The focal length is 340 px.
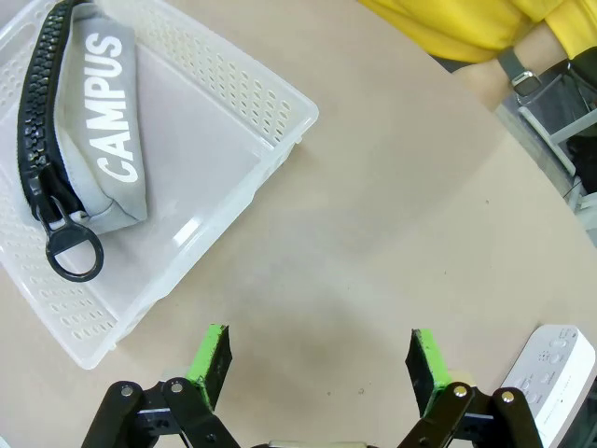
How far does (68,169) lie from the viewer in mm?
159

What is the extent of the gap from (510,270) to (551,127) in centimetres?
150.3

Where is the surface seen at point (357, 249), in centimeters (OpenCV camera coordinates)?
(4.6, 1.5, 26.3)

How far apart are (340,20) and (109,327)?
35.0 centimetres

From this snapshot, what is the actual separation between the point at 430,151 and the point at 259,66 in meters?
0.17

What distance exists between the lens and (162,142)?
0.26 m

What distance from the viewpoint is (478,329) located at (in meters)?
0.27

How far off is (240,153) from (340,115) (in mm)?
93

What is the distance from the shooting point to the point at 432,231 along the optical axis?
0.27m

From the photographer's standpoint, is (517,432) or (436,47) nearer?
(517,432)

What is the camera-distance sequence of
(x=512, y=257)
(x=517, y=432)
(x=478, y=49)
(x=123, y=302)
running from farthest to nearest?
(x=478, y=49) > (x=512, y=257) > (x=123, y=302) > (x=517, y=432)

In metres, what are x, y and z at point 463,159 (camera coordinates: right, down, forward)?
(0.156, -0.068, 0.291)

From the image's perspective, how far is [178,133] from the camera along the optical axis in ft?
0.85

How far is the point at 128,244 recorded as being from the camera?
0.784 feet

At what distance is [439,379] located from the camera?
9.6 cm

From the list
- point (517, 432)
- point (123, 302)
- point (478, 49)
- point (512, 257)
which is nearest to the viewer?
point (517, 432)

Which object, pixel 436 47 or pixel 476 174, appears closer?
pixel 476 174

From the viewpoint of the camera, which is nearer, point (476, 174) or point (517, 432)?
point (517, 432)

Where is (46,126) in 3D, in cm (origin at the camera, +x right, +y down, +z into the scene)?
(-15.0, -6.2, 15.4)

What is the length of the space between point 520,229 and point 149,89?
0.38 metres

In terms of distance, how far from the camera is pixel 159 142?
0.26 metres

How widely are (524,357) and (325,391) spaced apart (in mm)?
200

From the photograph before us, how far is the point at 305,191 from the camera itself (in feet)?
0.87
